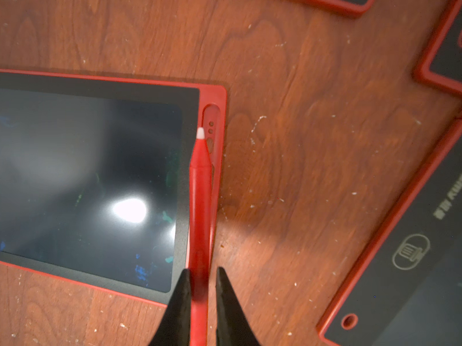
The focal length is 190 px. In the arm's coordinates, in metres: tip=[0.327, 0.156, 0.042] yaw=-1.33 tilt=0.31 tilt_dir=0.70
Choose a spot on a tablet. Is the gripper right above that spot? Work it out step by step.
Tablet: pixel (72, 86)
Where the gripper would land: (215, 246)
Offset right in the image ≈ -0.088 m
Offset up in the image ≈ 0.092 m
Image right, in the arm's axes = (cos(yaw), sin(yaw)) = (cos(-1.33), sin(-1.33)) = (0.238, -0.971)
Image up, in the arm's axes = (-sin(yaw), cos(yaw)) = (0.971, 0.238)
Move = offset right * image right + offset up * image up = -0.088 * (0.238, -0.971) + 0.092 * (0.971, 0.238) = (0.068, 0.107) m
Target = tip + move = (0.327, 0.156) + (0.068, 0.107) = (0.395, 0.263) m
Distance to move = sqrt(0.068^2 + 0.107^2) = 0.127 m
Lined up (within 0.02 m)? 0.127 >= 0.02, so no
